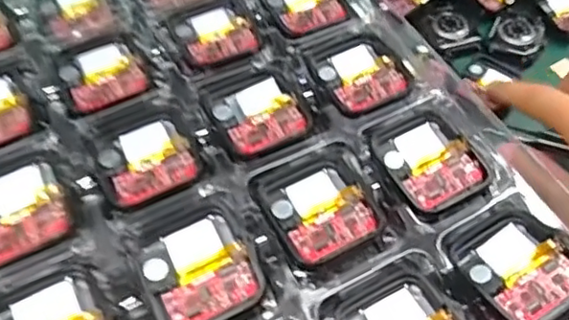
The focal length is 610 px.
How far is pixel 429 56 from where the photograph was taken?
391 mm

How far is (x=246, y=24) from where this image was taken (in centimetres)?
28.8

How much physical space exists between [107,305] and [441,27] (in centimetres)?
29.3

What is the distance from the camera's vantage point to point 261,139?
248mm

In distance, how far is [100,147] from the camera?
0.828 feet

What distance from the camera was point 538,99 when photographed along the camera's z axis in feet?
1.079

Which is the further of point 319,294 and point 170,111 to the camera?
point 170,111

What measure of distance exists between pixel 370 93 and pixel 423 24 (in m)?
0.176

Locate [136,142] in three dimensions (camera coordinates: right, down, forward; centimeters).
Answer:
(-5.9, -0.7, 25.3)

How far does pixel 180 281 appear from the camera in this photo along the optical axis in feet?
0.704

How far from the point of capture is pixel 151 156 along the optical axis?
0.248 m

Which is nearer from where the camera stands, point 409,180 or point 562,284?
point 562,284

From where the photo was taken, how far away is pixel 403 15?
1.383ft

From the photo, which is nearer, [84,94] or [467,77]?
[84,94]

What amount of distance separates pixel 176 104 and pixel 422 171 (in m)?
0.107

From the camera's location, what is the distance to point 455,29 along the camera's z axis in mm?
408

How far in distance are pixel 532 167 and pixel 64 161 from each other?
0.782 ft

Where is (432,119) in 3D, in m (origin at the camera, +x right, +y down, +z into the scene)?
(0.062, -0.017, 0.252)

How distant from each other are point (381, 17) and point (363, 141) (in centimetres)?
19.1

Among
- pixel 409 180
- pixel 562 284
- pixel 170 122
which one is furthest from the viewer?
pixel 170 122

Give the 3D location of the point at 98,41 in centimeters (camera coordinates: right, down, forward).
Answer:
(-8.5, -5.5, 28.8)

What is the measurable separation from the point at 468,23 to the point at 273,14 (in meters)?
0.177

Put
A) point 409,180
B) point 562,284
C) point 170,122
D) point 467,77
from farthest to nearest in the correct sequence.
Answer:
point 467,77
point 170,122
point 409,180
point 562,284
